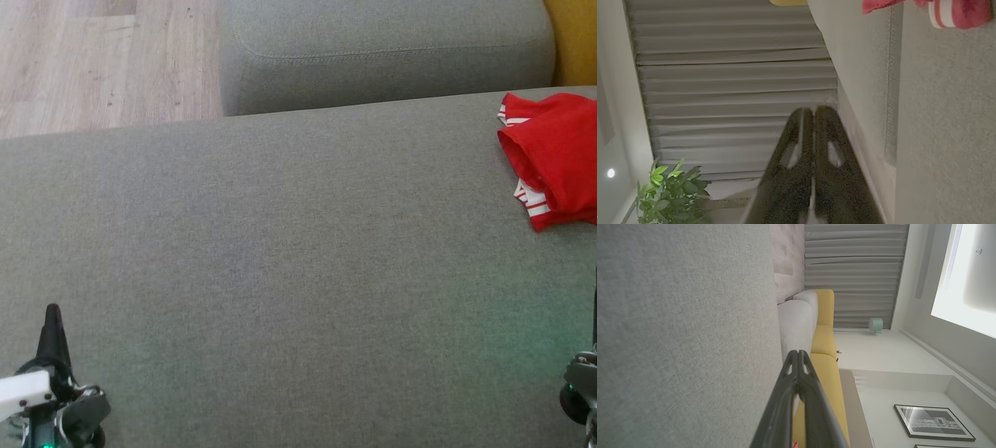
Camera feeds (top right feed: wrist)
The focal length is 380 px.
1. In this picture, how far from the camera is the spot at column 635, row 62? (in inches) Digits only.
149.9
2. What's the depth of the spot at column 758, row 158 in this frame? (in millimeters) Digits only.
4261
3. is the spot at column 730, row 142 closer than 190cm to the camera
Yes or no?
no
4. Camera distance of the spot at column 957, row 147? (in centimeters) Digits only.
24.5
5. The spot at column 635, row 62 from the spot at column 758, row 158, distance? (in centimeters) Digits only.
161.0
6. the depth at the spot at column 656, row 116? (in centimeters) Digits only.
408.4
